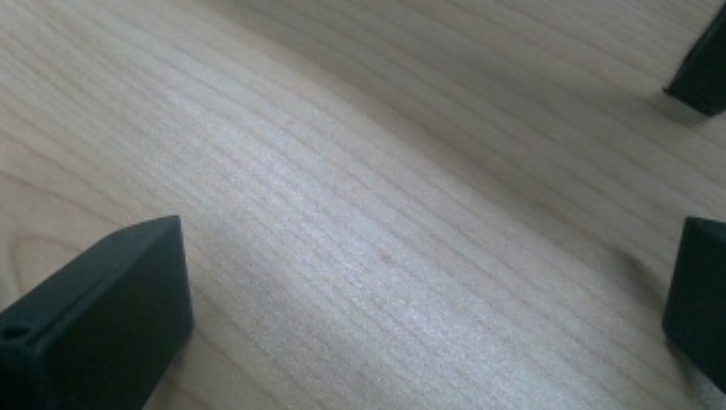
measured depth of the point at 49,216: 4 inches.
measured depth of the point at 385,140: 4 inches.
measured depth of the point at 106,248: 3 inches.
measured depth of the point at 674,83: 4 inches.
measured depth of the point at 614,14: 5 inches.
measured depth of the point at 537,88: 5 inches.
